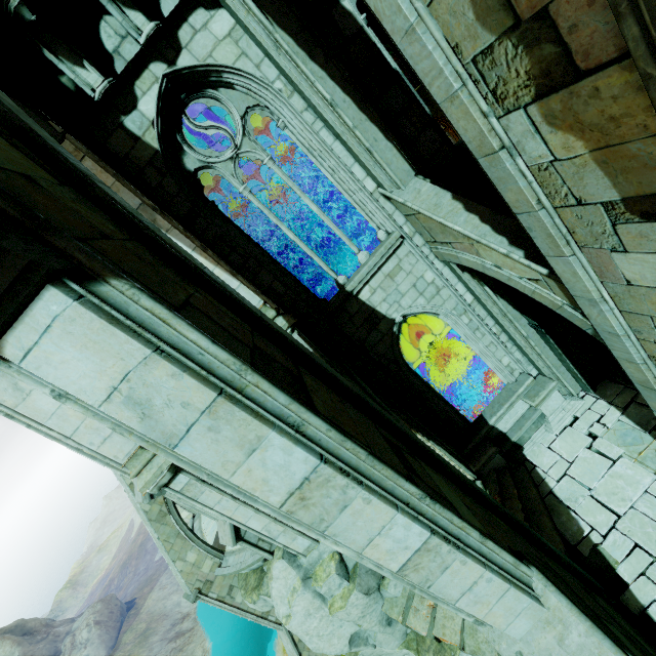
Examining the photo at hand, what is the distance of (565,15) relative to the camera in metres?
2.47

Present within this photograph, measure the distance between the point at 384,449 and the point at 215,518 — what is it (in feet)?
25.8

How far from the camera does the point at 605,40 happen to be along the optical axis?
2.42m

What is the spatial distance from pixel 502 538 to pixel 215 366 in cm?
426

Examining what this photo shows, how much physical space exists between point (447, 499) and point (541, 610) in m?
1.37

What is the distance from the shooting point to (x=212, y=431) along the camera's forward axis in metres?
2.01

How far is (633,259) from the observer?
3.88m

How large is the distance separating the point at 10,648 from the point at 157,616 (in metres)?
14.8

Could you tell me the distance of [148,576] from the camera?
47781 mm

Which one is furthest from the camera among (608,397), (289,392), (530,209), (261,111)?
(608,397)

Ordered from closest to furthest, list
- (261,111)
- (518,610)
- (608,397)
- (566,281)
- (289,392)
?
(289,392)
(518,610)
(566,281)
(261,111)
(608,397)

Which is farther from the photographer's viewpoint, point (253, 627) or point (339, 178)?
point (253, 627)

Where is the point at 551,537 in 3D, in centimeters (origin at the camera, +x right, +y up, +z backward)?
(555, -519, -812)

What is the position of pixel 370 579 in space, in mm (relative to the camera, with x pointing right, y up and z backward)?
(1144, -6767, -8820)

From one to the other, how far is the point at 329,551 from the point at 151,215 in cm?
936

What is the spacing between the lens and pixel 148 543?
56.0m

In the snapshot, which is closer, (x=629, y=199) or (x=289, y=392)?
(x=289, y=392)

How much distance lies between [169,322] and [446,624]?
33.2 ft

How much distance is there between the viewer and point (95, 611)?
1559 inches

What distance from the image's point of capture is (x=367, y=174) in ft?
23.9

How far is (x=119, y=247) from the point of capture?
2.47 m

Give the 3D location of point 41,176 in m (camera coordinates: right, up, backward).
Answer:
(-2.20, 1.16, -2.52)

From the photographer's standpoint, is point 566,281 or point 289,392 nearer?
point 289,392
